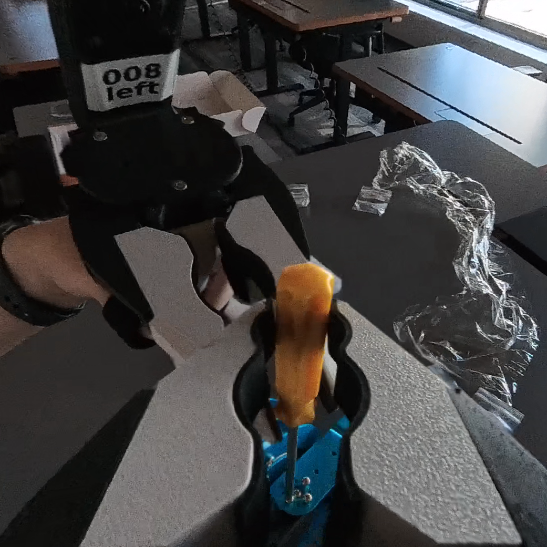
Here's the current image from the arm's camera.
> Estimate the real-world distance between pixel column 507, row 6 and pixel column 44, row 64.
~364 cm
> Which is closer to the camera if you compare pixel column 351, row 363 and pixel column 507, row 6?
pixel column 351, row 363
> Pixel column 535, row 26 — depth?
~362 cm
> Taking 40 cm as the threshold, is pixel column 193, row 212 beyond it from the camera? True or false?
false
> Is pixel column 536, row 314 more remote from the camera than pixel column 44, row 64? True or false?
false
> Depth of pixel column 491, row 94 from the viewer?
~197 cm
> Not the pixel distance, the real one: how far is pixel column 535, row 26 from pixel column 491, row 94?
~233 cm
